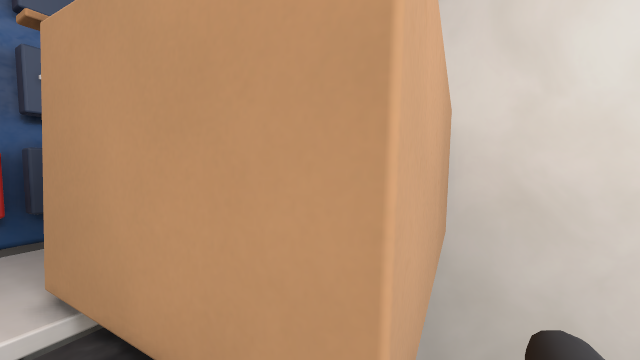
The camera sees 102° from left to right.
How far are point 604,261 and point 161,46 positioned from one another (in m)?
1.379

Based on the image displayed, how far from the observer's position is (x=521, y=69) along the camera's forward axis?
0.982 meters

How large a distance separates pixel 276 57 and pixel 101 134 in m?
0.302

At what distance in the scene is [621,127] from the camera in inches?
34.04

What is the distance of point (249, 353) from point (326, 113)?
0.728 feet

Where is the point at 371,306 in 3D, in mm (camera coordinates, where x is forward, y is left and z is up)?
(180, -36, -88)

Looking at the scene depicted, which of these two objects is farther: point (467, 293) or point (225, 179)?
point (467, 293)

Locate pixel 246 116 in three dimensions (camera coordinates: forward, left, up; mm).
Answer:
(230, 65, 56)

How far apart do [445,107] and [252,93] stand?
540 millimetres

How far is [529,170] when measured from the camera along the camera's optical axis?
984 millimetres

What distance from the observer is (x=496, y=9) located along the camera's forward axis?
101.0cm

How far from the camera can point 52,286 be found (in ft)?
1.480

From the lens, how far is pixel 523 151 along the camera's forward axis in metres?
0.990

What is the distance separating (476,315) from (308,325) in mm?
1196

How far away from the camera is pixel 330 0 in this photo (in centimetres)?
18.9

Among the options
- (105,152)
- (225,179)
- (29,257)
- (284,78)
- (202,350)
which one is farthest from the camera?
(29,257)

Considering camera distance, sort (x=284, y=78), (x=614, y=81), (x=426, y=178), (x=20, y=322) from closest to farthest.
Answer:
(x=284, y=78) < (x=426, y=178) < (x=20, y=322) < (x=614, y=81)

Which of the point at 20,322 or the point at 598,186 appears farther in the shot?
the point at 598,186

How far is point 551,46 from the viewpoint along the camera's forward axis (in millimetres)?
938

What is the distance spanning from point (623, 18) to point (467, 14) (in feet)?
1.533

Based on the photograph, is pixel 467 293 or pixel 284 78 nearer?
pixel 284 78

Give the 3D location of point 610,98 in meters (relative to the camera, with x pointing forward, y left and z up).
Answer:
(0.874, -0.977, 0.274)

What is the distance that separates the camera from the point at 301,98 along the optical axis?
0.665ft
